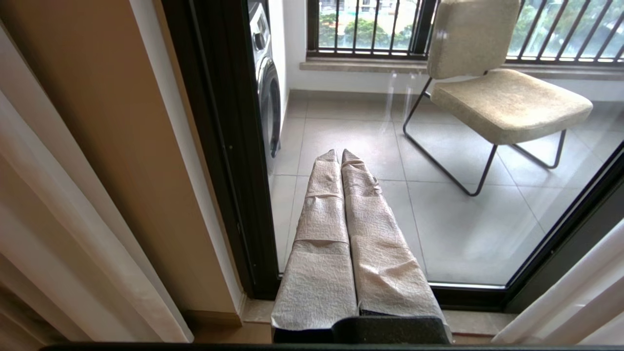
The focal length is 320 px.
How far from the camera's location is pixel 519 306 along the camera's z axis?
3.593 feet

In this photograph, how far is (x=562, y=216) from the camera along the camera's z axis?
33.95 inches

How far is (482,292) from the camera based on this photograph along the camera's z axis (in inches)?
44.53

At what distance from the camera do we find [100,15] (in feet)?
1.436

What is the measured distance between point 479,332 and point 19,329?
1.284 metres

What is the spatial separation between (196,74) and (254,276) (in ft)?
2.437

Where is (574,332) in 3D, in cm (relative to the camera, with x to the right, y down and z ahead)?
(64.0, 35.7, 79.5)

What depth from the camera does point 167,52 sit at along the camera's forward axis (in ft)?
1.720

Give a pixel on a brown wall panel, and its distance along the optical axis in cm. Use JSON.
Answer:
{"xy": [112, 146], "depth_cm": 59.3}

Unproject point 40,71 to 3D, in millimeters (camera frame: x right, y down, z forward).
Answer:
(-435, -183, 500)

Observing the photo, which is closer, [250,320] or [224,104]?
[224,104]

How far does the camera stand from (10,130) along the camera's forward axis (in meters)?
0.427

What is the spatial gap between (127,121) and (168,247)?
0.374 m

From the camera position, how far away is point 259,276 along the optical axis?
1.126 meters

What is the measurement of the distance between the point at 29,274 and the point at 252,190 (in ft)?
1.527

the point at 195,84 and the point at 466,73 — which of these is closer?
the point at 195,84

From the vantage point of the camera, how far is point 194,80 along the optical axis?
0.586 metres

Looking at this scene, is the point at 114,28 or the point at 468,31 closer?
the point at 114,28
